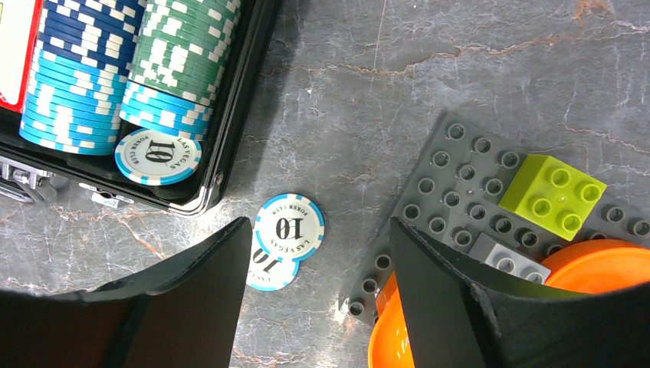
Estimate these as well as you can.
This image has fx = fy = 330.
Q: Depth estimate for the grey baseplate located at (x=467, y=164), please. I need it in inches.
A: Approximately 6.8 inches
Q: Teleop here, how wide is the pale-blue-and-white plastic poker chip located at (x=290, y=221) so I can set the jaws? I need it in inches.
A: Approximately 1.6 inches
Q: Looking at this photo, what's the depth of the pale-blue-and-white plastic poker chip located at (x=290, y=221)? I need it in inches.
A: Approximately 7.5 inches
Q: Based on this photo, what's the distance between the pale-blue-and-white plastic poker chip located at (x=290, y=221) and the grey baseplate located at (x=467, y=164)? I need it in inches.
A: Approximately 4.0 inches
